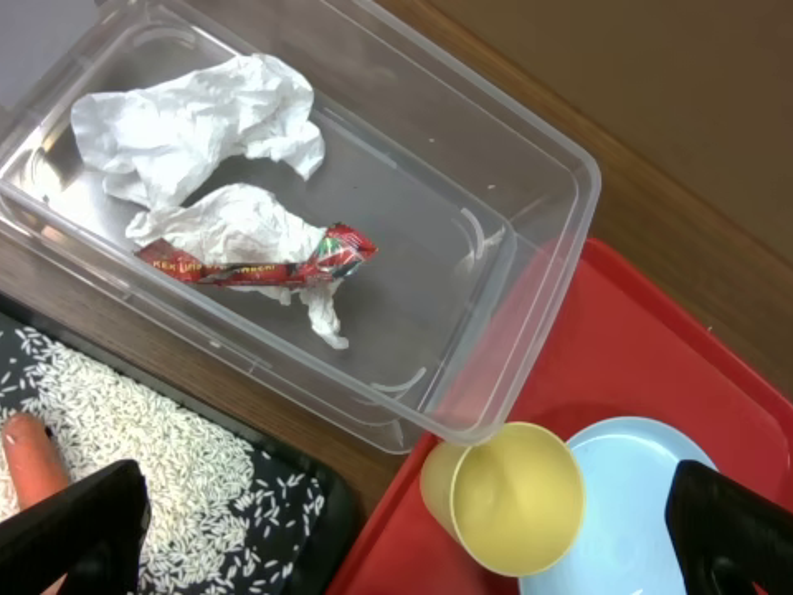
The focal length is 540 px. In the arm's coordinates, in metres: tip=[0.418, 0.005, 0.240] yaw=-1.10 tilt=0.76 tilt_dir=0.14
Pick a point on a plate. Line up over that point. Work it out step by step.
Plate: pixel (630, 448)
Spot straight below the gripper: (285, 452)
Error right in the image ≈ 0.250 m
Error up in the image ≈ 0.003 m
Image right, in the arm's axes = (cos(yaw), sin(yaw)) = (cos(-1.10), sin(-1.10)) = (0.454, -0.891)
Image up, in the arm's axes = (-sin(yaw), cos(yaw)) = (0.891, 0.454)
Move = error right × image right + error up × image up = 0.250 × (0.454, -0.891) + 0.003 × (0.891, 0.454) = (0.116, -0.221) m
New position = tip + move = (0.418, 0.005) + (0.116, -0.221) = (0.534, -0.216) m
Length of the move = √(0.116² + (-0.221)²) = 0.250 m
Lined up to begin with (within 0.02 m)? 0.250 ≥ 0.02, so no
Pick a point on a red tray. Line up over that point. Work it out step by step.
Red tray: pixel (630, 362)
Spot straight below the gripper: (285, 452)
Error right in the image ≈ 0.257 m
Error up in the image ≈ 0.068 m
Image right, in the arm's axes = (cos(yaw), sin(yaw)) = (cos(-1.10), sin(-1.10)) = (0.454, -0.891)
Image up, in the arm's axes = (-sin(yaw), cos(yaw)) = (0.891, 0.454)
Move = error right × image right + error up × image up = 0.257 × (0.454, -0.891) + 0.068 × (0.891, 0.454) = (0.177, -0.198) m
New position = tip + move = (0.418, 0.005) + (0.177, -0.198) = (0.595, -0.193) m
Length of the move = √(0.177² + (-0.198)²) = 0.266 m
Lined up to begin with (within 0.02 m)? 0.266 ≥ 0.02, so no
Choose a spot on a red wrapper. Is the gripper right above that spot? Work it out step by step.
Red wrapper: pixel (342, 250)
Spot straight below the gripper: (285, 452)
Error right in the image ≈ 0.019 m
Error up in the image ≈ 0.112 m
Image right, in the arm's axes = (cos(yaw), sin(yaw)) = (cos(-1.10), sin(-1.10)) = (0.454, -0.891)
Image up, in the arm's axes = (-sin(yaw), cos(yaw)) = (0.891, 0.454)
Move = error right × image right + error up × image up = 0.019 × (0.454, -0.891) + 0.112 × (0.891, 0.454) = (0.108, 0.034) m
New position = tip + move = (0.418, 0.005) + (0.108, 0.034) = (0.526, 0.039) m
Length of the move = √(0.108² + 0.034²) = 0.113 m
Lined up (within 0.02 m)? 0.113 ≥ 0.02, so no
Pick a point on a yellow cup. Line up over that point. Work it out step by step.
Yellow cup: pixel (504, 496)
Spot straight below the gripper: (285, 452)
Error right in the image ≈ 0.127 m
Error up in the image ≈ -0.023 m
Image right, in the arm's axes = (cos(yaw), sin(yaw)) = (cos(-1.10), sin(-1.10)) = (0.454, -0.891)
Image up, in the arm's axes = (-sin(yaw), cos(yaw)) = (0.891, 0.454)
Move = error right × image right + error up × image up = 0.127 × (0.454, -0.891) + (-0.023) × (0.891, 0.454) = (0.037, -0.124) m
New position = tip + move = (0.418, 0.005) + (0.037, -0.124) = (0.455, -0.119) m
Length of the move = √(0.037² + (-0.124)²) = 0.129 m
Lined up to begin with (within 0.02 m)? 0.129 ≥ 0.02, so no
